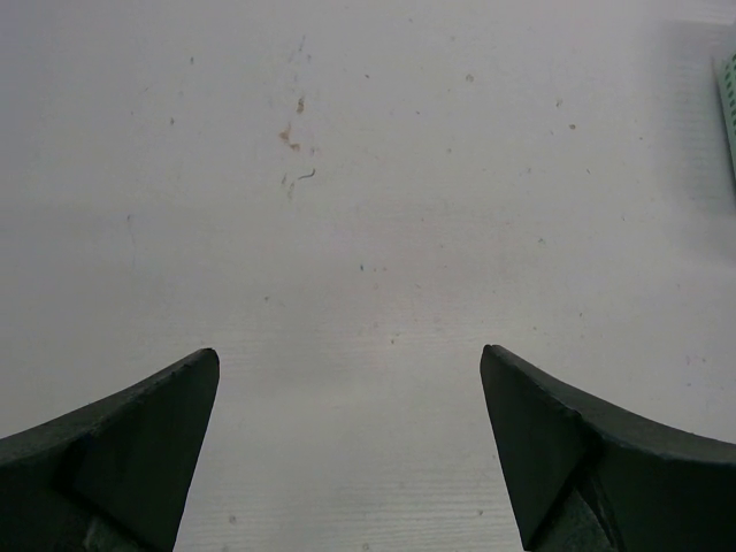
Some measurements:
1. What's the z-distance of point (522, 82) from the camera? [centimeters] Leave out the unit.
42.9
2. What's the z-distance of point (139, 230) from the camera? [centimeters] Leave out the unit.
34.3
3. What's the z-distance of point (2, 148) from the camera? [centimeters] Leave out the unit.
34.5
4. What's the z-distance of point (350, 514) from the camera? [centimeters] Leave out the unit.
31.1
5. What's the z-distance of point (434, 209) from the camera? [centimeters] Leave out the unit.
38.1
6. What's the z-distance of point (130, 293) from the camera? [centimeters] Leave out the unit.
33.0
